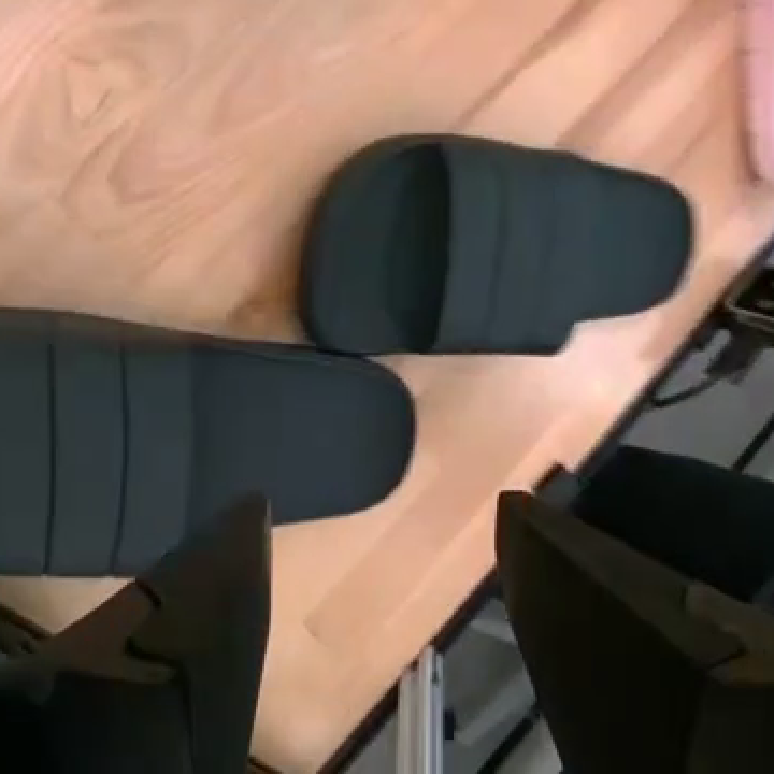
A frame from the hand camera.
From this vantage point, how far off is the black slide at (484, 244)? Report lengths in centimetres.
28.6 cm.
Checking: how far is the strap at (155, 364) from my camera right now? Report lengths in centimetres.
22.8 cm.
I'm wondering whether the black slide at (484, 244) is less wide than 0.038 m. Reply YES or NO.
NO.
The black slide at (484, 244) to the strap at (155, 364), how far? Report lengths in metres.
0.144 m.
